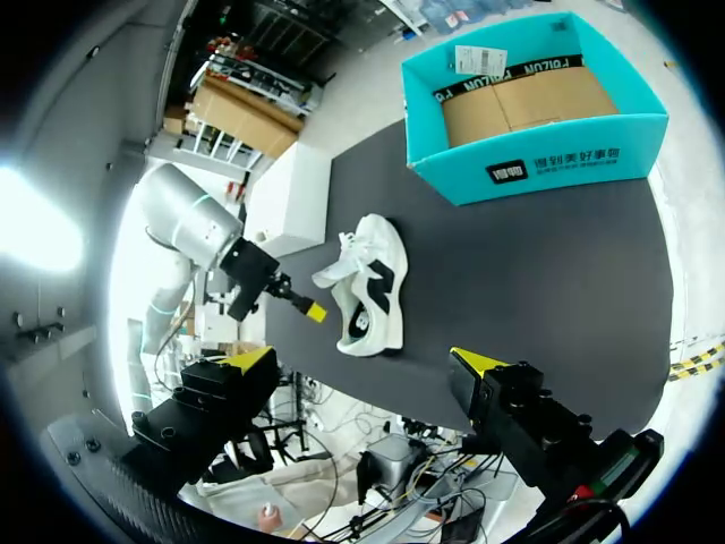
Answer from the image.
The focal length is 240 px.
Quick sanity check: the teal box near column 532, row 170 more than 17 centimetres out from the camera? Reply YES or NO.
YES.

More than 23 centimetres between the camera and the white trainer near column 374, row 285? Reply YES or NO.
YES.

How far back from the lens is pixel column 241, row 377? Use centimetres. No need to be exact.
Approximately 8 centimetres.

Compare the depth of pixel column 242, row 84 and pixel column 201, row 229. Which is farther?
Pixel column 242, row 84.

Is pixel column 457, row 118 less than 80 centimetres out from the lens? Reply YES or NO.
YES.

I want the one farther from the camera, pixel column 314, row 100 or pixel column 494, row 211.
Pixel column 314, row 100.

